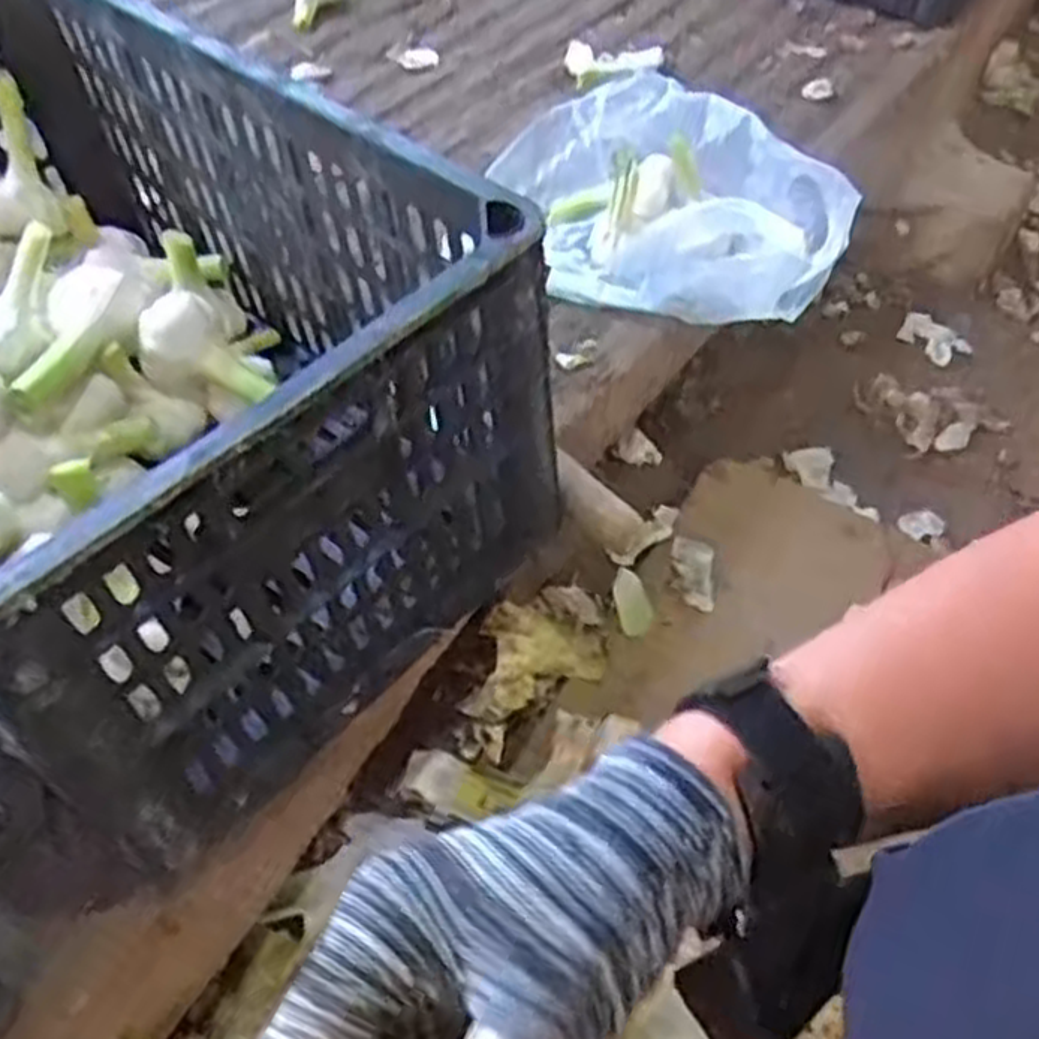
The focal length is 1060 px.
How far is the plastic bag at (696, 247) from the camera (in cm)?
80.1
